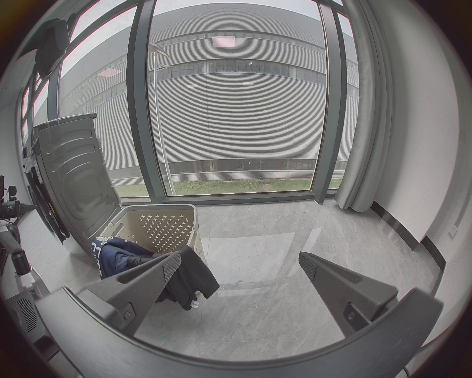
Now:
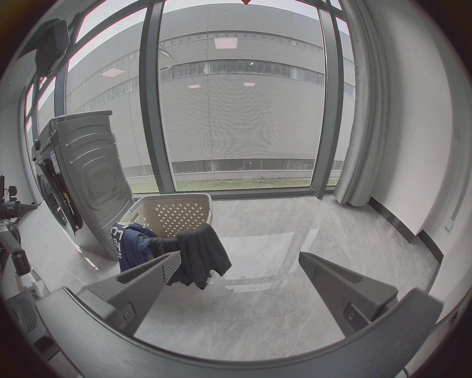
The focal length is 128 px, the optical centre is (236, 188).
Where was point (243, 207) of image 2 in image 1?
[237, 213]
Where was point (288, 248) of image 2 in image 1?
[285, 261]
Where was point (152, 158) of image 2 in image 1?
[141, 162]
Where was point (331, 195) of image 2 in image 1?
[332, 199]
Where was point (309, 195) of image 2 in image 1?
[309, 199]
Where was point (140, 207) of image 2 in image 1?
[123, 218]
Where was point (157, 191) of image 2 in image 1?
[147, 196]
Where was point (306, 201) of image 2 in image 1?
[306, 207]
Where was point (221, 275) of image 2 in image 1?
[207, 296]
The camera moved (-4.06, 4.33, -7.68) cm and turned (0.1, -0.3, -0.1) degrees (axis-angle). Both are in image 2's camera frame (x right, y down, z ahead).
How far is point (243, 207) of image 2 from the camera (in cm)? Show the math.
In image 1: (237, 213)
Lens distortion: small
Corrected for the turn = (237, 213) rotated by (-0.1, 0.3, 0.1) degrees = (238, 213)
Parallax in y = 213 − 207 = 6 px, too small to triangulate
Estimated depth ≈ 108.1 cm
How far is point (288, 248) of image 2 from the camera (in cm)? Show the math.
In image 1: (285, 261)
Lens distortion: too large to triangulate
Estimated depth ≈ 69.7 cm
